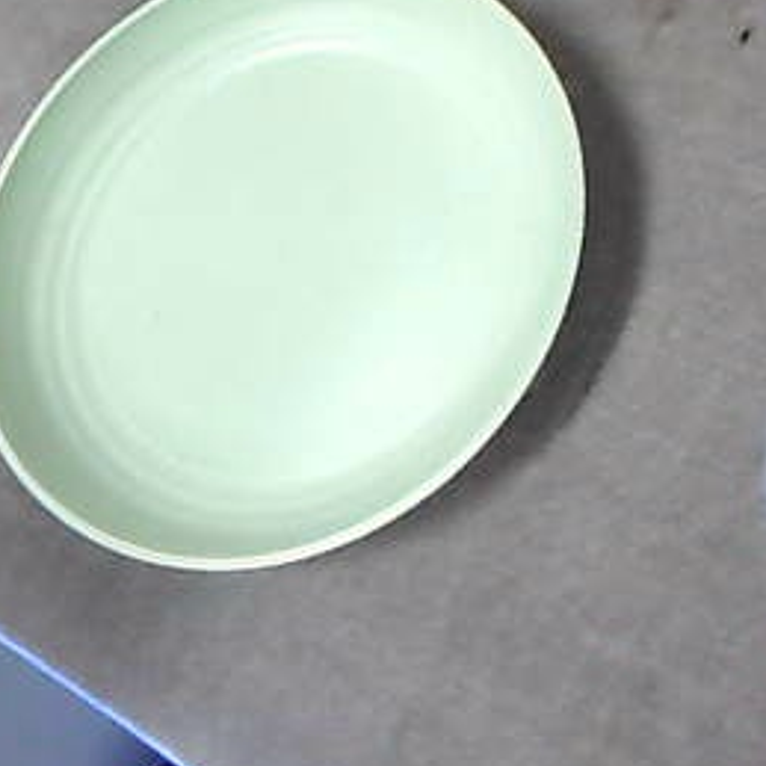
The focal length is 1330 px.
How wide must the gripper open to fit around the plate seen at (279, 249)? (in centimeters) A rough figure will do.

20 cm

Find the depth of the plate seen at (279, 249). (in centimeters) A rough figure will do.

41 cm

